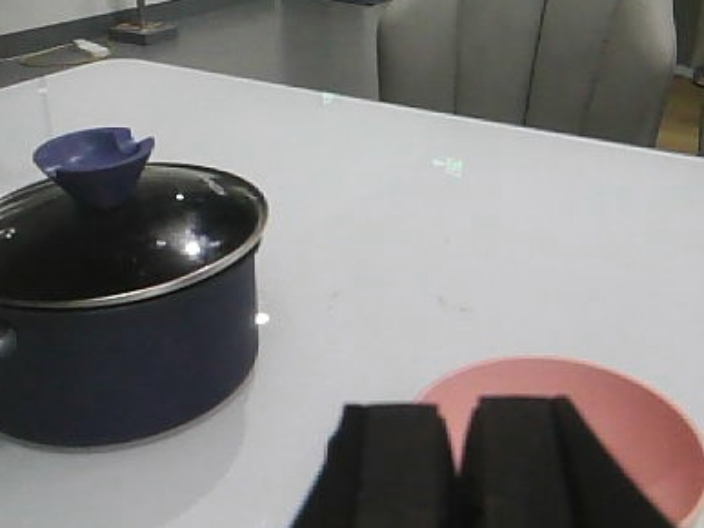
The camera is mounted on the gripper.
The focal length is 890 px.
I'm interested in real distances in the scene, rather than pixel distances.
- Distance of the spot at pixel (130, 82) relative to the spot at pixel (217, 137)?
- About 0.237 m
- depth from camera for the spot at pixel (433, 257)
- About 0.682 m
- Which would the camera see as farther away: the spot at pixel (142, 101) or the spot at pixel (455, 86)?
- The spot at pixel (455, 86)
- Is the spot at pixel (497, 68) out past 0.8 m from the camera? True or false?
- True
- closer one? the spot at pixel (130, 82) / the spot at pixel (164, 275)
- The spot at pixel (164, 275)
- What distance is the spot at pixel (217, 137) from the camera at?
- About 0.937 m
